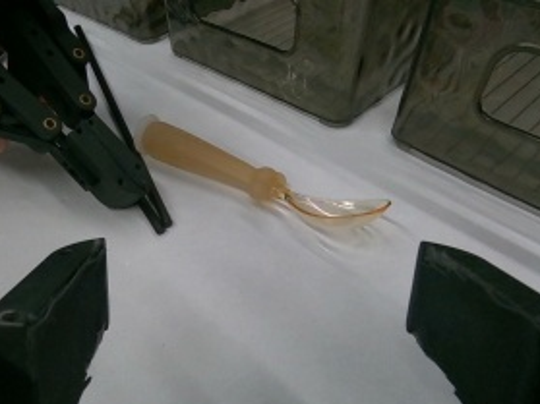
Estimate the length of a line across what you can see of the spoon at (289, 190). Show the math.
True size ≈ 12.1 cm
Opposite edges: (138, 137), (371, 219)
Apparent size = √((371 - 138)² + (219 - 137)²) = 247 px
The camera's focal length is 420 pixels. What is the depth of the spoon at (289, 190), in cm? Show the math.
Depth = focal length × true size / apparent size = 420 × 12.1 / 247 = 20.6 cm
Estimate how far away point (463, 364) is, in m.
0.078
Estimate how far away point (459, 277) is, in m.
0.078
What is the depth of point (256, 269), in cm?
17.2
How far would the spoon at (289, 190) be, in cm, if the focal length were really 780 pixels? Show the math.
Depth = focal length × true size / apparent size = 780 × 12.1 / 247 = 38.2 cm
